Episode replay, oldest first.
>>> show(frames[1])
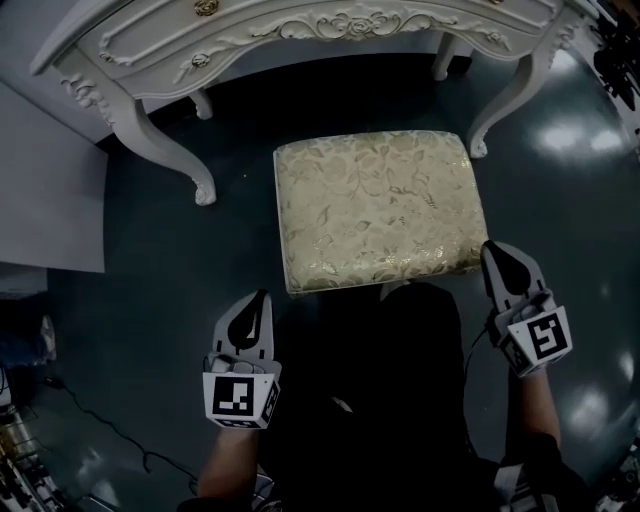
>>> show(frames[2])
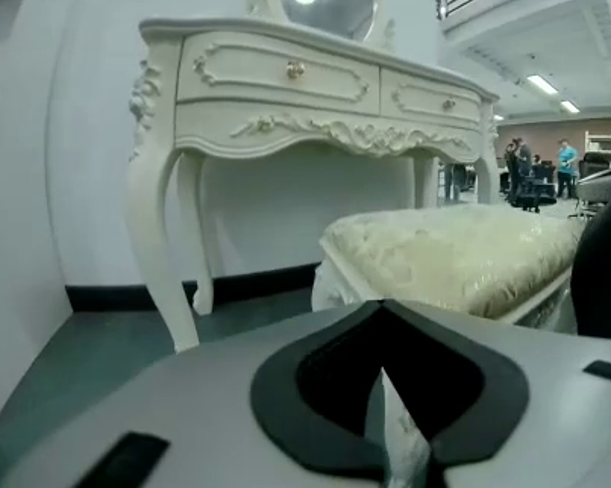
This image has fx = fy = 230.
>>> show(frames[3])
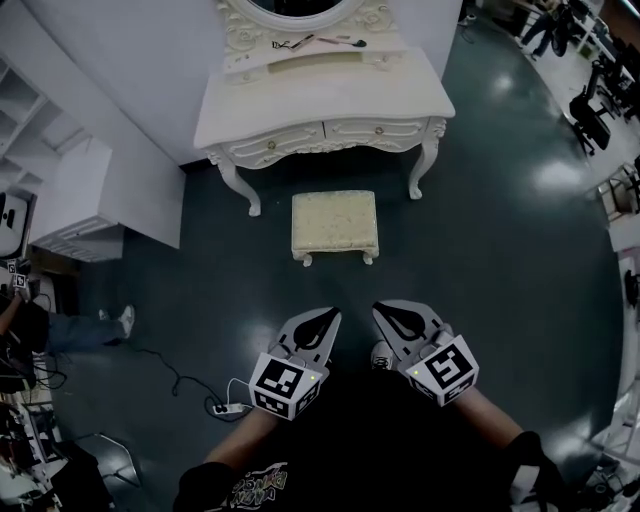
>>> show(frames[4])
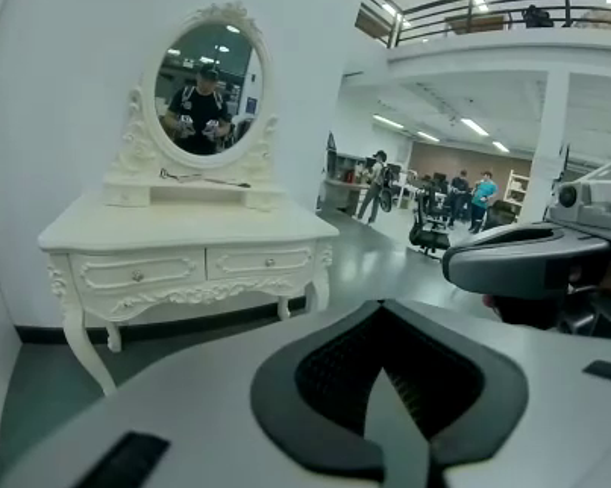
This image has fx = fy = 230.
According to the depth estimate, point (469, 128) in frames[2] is 457 mm from the camera.
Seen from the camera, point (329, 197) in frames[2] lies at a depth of 846 mm.
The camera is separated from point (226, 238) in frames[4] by 717 mm.
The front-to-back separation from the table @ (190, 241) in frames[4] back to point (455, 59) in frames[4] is 951 mm.
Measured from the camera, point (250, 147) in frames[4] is 944 mm away.
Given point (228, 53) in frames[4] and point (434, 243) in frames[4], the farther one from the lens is point (434, 243) in frames[4].
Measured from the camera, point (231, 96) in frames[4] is 838 mm away.
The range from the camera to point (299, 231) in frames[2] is 859 mm.
